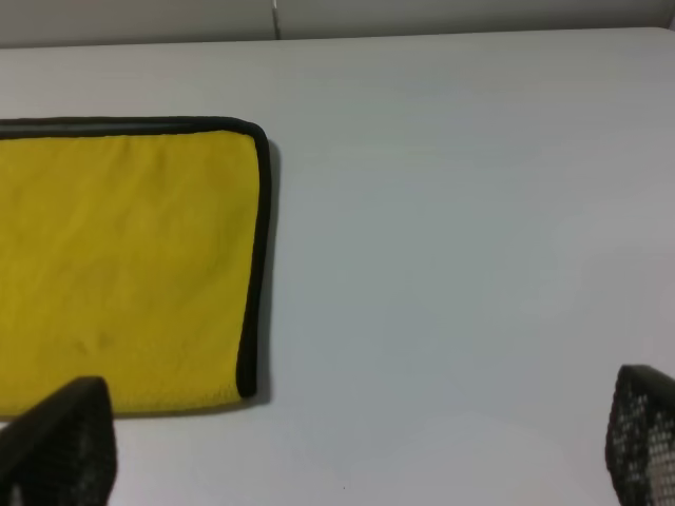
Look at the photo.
I want to know how far point (555, 346) is from the camera. Answer: 0.428 m
Which one is closer to the lens, point (151, 222) or point (506, 438), in this image? Answer: point (506, 438)
how much further is point (465, 208) than point (470, 475) from the cam Answer: 0.138 m
More than 0.3 m between the camera and point (174, 115)? Answer: yes
Tell me how far it is between point (470, 475) and point (585, 50). Answer: 0.460 m
What's the depth to point (585, 50)? Answer: 0.645 m
Now find how far point (174, 115) is from point (506, 438). Answer: 0.404 m
